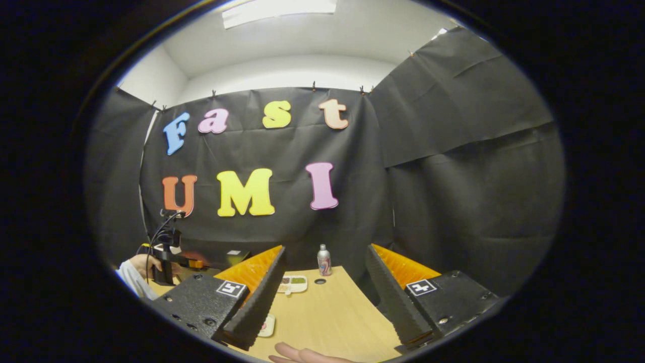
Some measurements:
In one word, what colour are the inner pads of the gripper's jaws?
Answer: Orange
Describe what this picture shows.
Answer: A fisheye view shows a two-jawed gripper over a wooden table with a few small items on it, in front of black sheeting hung with colourful letters reading "Fast UMI".
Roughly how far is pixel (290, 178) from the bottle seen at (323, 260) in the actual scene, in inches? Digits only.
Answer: 21
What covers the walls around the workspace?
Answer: Black fabric or sheeting
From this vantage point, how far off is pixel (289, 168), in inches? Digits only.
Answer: 36
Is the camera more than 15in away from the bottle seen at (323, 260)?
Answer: yes
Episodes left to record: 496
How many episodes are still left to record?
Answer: There are 496 episodes left to record.
